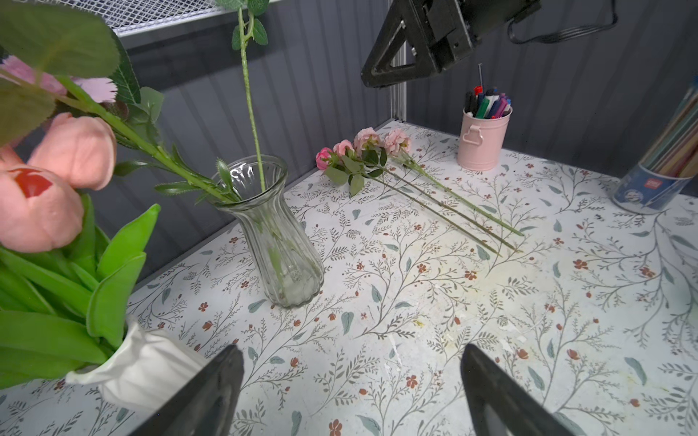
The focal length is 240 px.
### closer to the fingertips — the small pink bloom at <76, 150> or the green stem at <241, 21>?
the small pink bloom

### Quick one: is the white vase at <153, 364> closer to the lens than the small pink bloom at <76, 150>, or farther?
farther

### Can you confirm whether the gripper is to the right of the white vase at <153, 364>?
yes

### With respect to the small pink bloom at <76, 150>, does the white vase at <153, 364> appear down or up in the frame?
down

